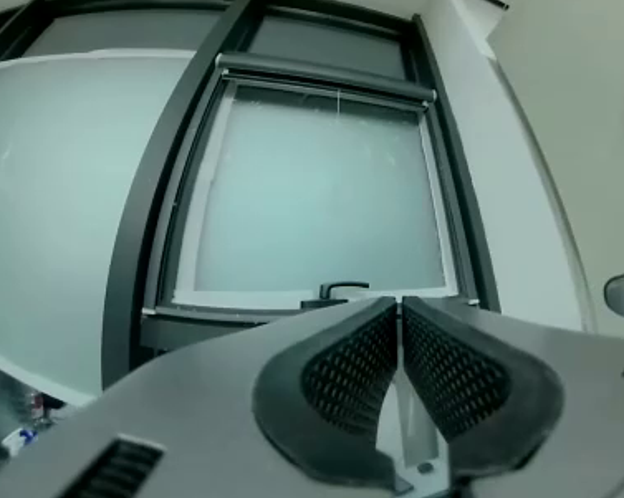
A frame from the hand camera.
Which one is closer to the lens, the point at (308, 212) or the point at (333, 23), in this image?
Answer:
the point at (308, 212)
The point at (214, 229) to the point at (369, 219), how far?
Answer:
about 0.442 metres
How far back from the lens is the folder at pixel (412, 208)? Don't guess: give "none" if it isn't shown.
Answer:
none
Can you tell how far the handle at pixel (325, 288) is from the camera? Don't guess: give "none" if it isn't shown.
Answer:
about 0.662 metres
